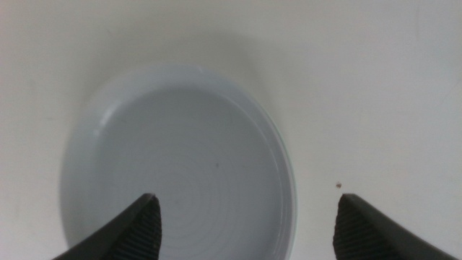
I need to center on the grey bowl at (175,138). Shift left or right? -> left
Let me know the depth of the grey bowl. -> 24.3 cm
